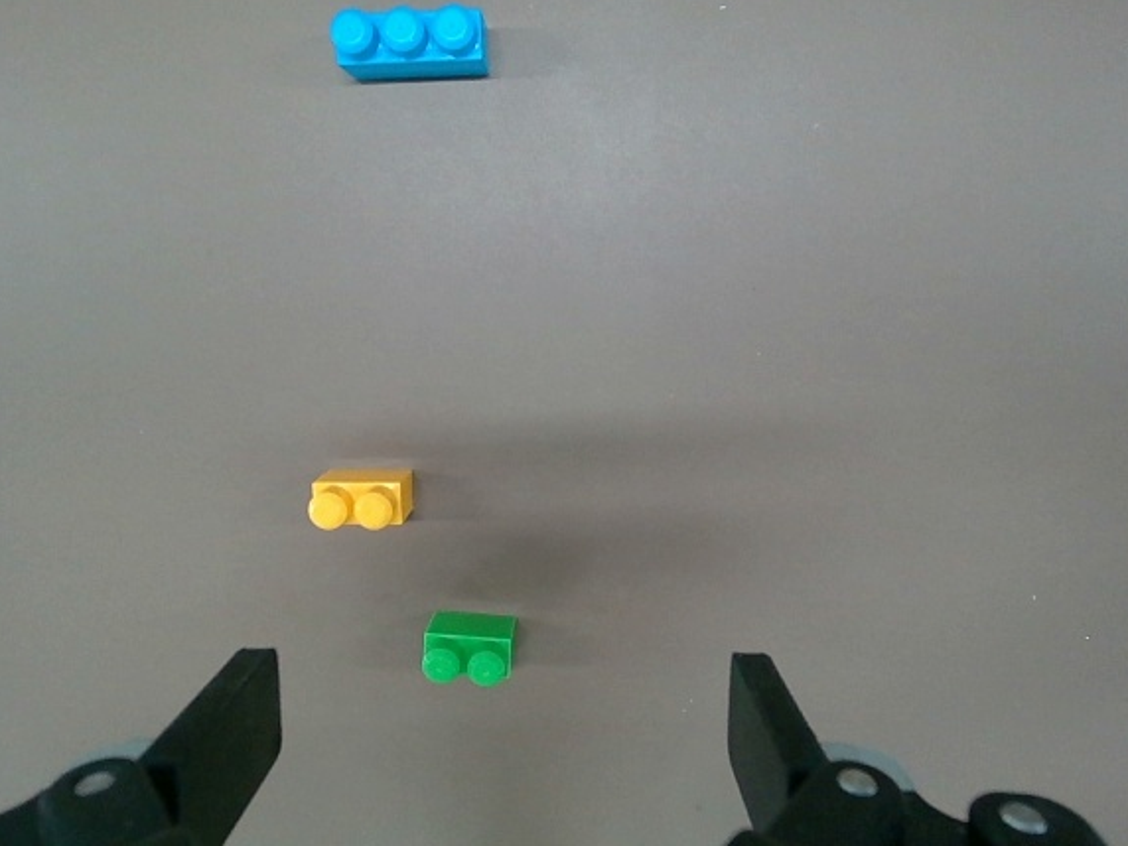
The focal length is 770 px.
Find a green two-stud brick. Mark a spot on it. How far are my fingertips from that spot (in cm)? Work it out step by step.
Where the fingertips would meet: pixel (508, 670), depth ≈ 16.4 cm
Green two-stud brick: pixel (470, 649), depth ≈ 53.7 cm
Forward = object depth − fingertip depth = 53.7 − 16.4 = 37.3 cm
Right of the fingertips ≈ -5.0 cm
Down from the fingertips ≈ 12.7 cm
Total distance = √(forward² + right² + down²) = √(37.3² + (-5.0)² + 12.7²) = 39.7 cm
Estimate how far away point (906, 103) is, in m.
0.520
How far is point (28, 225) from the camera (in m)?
0.544
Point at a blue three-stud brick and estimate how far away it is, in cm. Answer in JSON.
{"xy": [409, 42], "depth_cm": 47.3}
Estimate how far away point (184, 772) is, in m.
0.114
